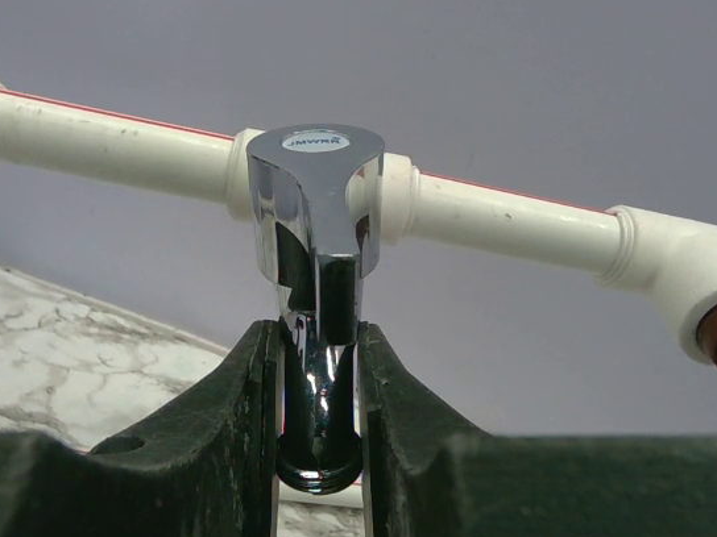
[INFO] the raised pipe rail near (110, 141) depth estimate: 189 mm
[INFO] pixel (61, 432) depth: 556 mm
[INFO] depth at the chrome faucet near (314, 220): 110 mm
